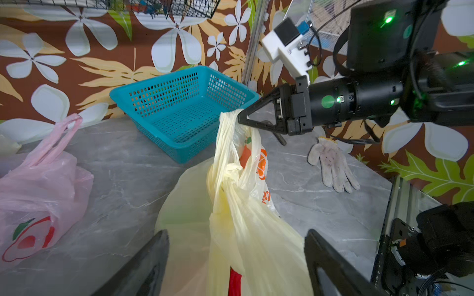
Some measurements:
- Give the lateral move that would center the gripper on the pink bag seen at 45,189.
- My estimate is 278 millimetres left.
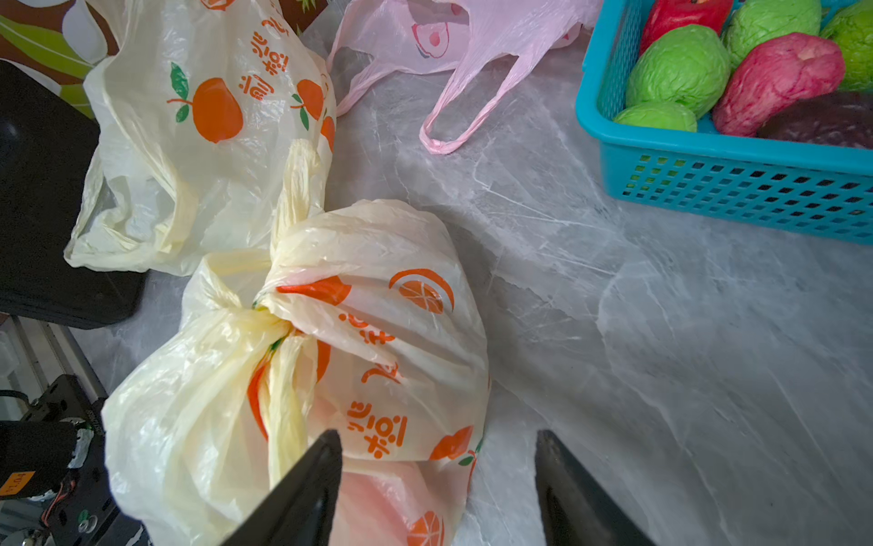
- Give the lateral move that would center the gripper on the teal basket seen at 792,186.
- My estimate is 227 millimetres right.
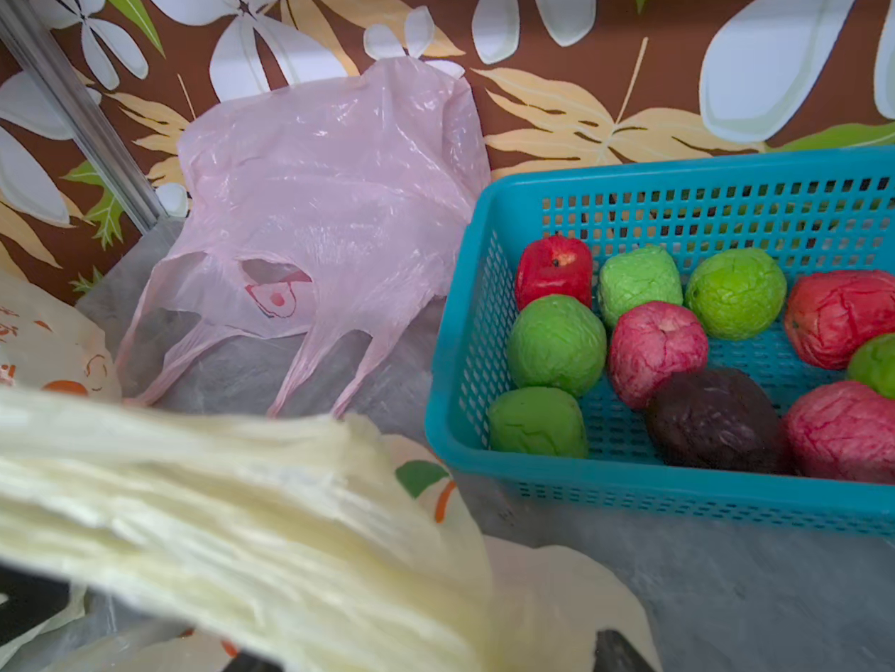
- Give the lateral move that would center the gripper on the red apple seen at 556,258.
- My estimate is 98 millimetres right.
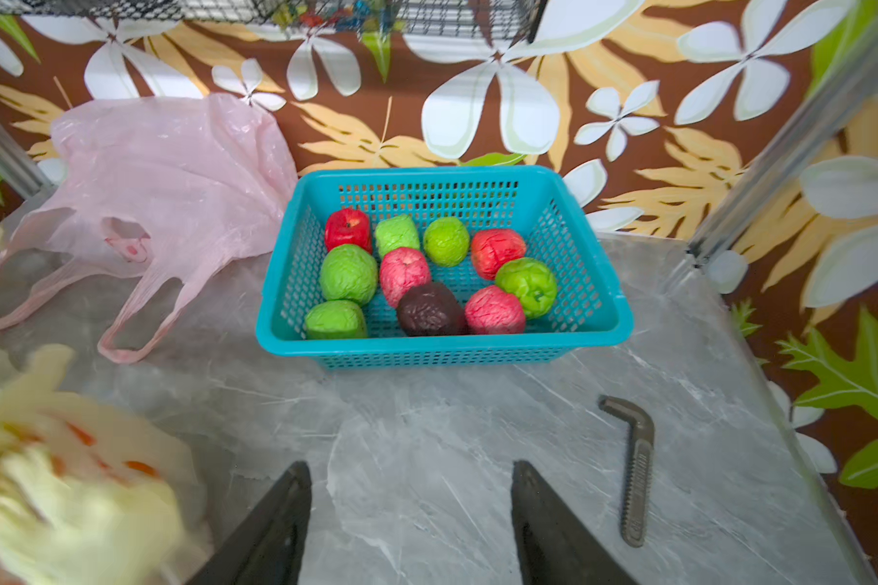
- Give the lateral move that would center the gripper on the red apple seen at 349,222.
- My estimate is 81 millimetres left.
